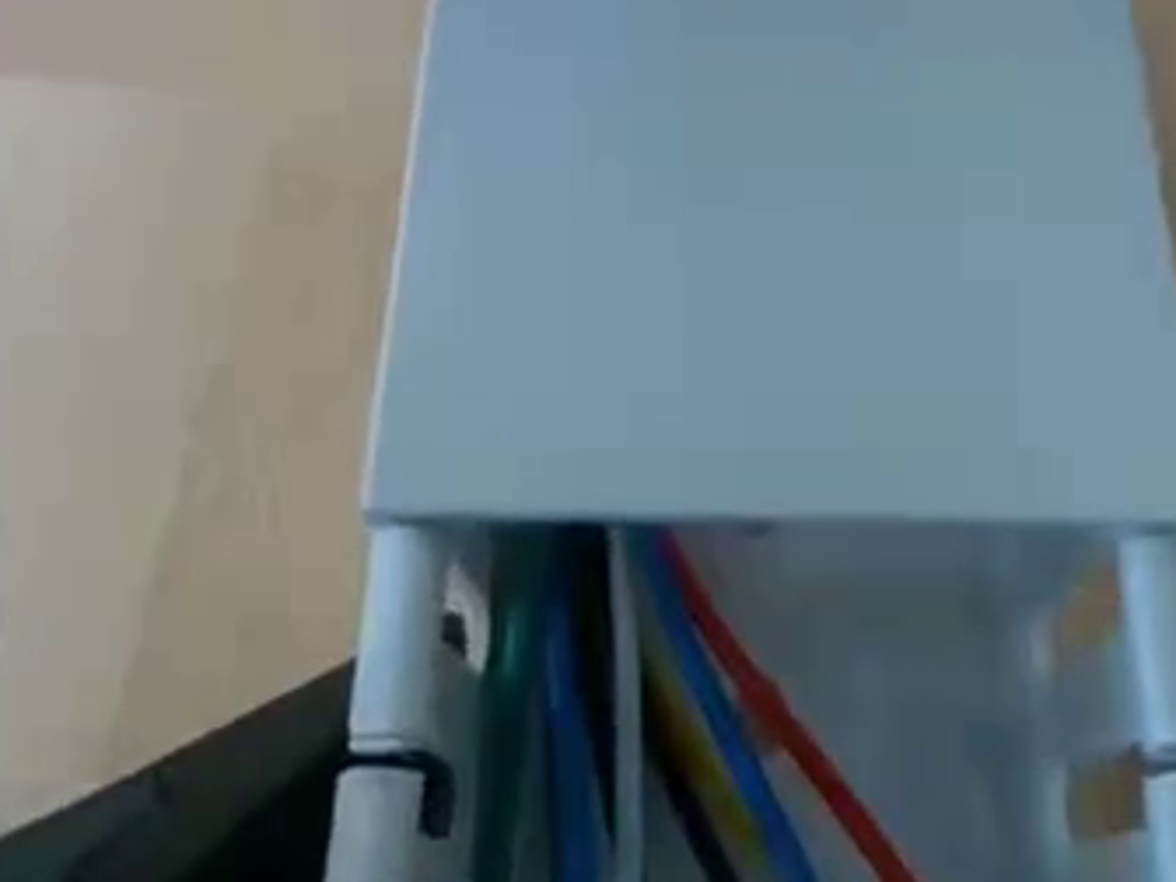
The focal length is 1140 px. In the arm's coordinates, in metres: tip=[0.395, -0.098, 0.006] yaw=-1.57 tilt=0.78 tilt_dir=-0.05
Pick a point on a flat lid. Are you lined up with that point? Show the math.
Flat lid: at (775, 148)
Spot straight below the gripper: (853, 670)
Offset right in the picture: about -0.010 m
Offset up in the picture: about 0.034 m
Picture right, in the arm's axes = (cos(yaw), sin(yaw)) = (cos(-1.57), sin(-1.57)) = (0.001, -1.000)
Picture up, in the arm's axes = (-sin(yaw), cos(yaw)) = (1.000, 0.001)
Move = offset right * picture right + offset up * picture up = -0.010 * (0.001, -1.000) + 0.034 * (1.000, 0.001) = (0.034, 0.010) m
New position = tip + move = (0.395, -0.098) + (0.034, 0.010) = (0.429, -0.088) m
Distance to move = sqrt(0.034^2 + 0.010^2) = 0.035 m
Lined up (within 0.02 m)? 0.035 >= 0.02, so no
